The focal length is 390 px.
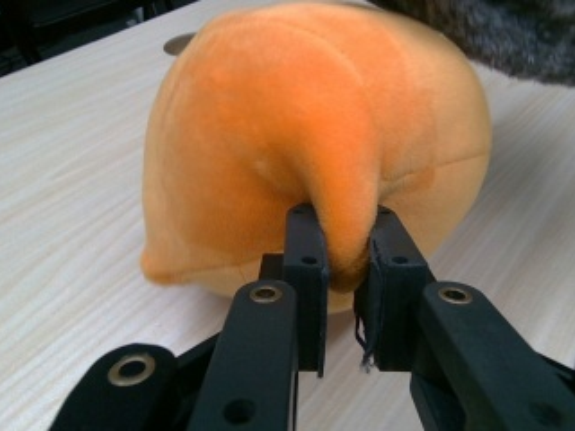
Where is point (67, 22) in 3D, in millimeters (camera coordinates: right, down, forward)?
(-623, -549, 1130)

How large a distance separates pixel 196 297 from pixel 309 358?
0.115 meters

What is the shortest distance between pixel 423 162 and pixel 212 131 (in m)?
0.053

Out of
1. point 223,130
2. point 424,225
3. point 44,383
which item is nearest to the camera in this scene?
point 223,130

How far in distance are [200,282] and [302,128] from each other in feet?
0.253

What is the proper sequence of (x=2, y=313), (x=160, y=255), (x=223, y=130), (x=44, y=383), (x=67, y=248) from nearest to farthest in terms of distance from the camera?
(x=223, y=130) → (x=160, y=255) → (x=44, y=383) → (x=2, y=313) → (x=67, y=248)

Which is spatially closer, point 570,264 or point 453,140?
point 453,140

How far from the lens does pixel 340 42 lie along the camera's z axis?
3.52 inches

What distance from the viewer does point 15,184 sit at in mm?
252

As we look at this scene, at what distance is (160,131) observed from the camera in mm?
111

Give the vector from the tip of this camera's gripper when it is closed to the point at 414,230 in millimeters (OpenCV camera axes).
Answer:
(25, -3, 7)

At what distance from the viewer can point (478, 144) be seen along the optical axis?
105 millimetres

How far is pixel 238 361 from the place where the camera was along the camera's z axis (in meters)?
0.056

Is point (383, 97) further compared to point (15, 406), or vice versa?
point (15, 406)

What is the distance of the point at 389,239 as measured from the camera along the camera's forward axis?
8.5 cm

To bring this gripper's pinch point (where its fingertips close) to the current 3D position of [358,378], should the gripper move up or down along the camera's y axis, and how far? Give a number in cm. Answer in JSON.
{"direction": "down", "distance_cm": 5.7}

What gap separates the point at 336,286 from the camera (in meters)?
0.092

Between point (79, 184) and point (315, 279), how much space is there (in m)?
0.220

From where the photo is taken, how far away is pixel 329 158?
0.085 metres

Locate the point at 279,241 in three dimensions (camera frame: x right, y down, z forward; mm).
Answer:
(-2, 7, 111)

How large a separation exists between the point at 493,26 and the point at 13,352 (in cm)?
23.4

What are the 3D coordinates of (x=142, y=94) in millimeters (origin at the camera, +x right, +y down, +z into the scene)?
(-115, -97, 317)

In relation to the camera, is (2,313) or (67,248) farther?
(67,248)

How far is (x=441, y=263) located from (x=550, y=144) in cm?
12.8

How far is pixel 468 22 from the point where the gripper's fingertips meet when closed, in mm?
94

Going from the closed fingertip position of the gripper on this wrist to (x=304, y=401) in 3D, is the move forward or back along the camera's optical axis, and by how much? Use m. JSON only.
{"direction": "forward", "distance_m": 0.037}

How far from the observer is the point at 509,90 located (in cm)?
28.5
